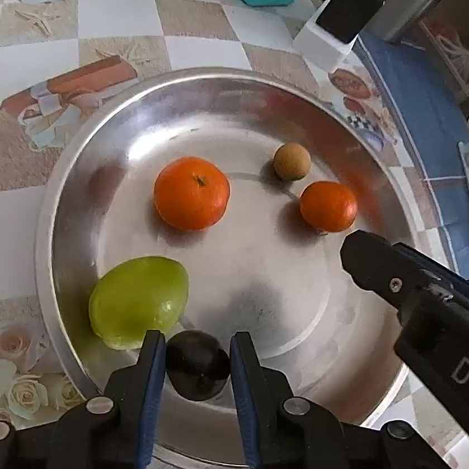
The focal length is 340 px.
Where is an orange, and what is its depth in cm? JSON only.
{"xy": [192, 192], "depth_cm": 16.7}
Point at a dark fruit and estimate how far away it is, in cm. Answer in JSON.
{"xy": [198, 364], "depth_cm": 11.5}
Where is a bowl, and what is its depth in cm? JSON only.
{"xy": [263, 273], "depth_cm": 20.1}
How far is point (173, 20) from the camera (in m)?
0.240
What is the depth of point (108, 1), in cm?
23.0
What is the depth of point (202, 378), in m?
0.115
